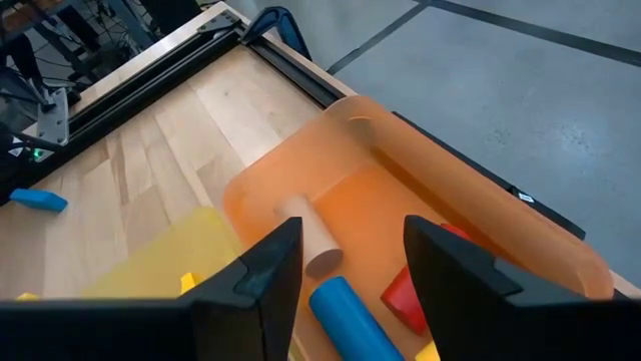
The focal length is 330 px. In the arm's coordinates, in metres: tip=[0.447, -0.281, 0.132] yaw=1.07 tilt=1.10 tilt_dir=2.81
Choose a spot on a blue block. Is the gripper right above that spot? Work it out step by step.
Blue block: pixel (41, 200)
Where the gripper would land: (402, 337)
Error right in the image: about -0.387 m
Error up in the image: about 0.176 m
Image right, in the arm's axes = (cos(yaw), sin(yaw)) = (cos(1.07), sin(1.07)) = (0.480, 0.877)
Image up, in the arm's axes = (-sin(yaw), cos(yaw)) = (-0.877, 0.480)
Move = error right * image right + error up * image up = -0.387 * (0.480, 0.877) + 0.176 * (-0.877, 0.480) = (-0.340, -0.255) m
Target = tip + move = (0.447, -0.281) + (-0.340, -0.255) = (0.107, -0.536) m
Length of the move = sqrt((-0.340)^2 + (-0.255)^2) = 0.425 m
Lined up (within 0.02 m)? 0.425 >= 0.02, so no
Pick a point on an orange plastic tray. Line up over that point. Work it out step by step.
Orange plastic tray: pixel (375, 174)
Where the gripper would land: (402, 337)
Error right in the image: about -0.001 m
Error up in the image: about 0.125 m
Image right, in the arm's axes = (cos(yaw), sin(yaw)) = (cos(1.07), sin(1.07)) = (0.480, 0.877)
Image up, in the arm's axes = (-sin(yaw), cos(yaw)) = (-0.877, 0.480)
Move = error right * image right + error up * image up = -0.001 * (0.480, 0.877) + 0.125 * (-0.877, 0.480) = (-0.110, 0.059) m
Target = tip + move = (0.447, -0.281) + (-0.110, 0.059) = (0.337, -0.222) m
Length of the move = sqrt((-0.110)^2 + 0.059^2) = 0.125 m
Lined up before the move (within 0.02 m)? 0.125 >= 0.02, so no
